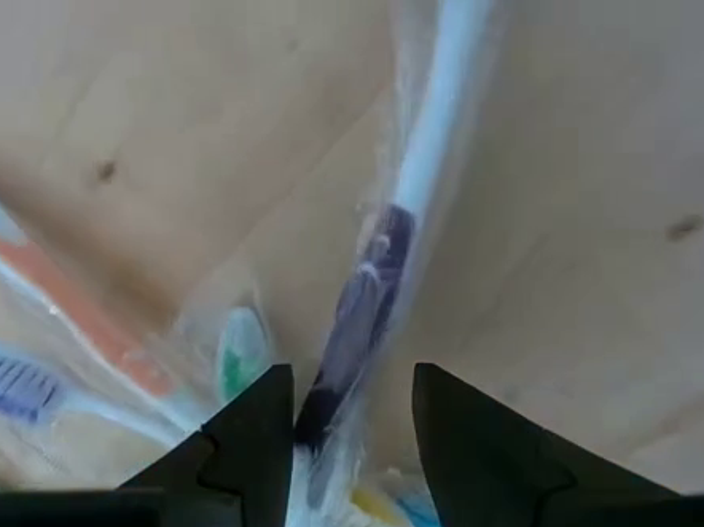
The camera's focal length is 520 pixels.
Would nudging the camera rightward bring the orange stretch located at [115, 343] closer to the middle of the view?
No

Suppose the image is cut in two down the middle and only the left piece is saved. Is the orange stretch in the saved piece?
Yes

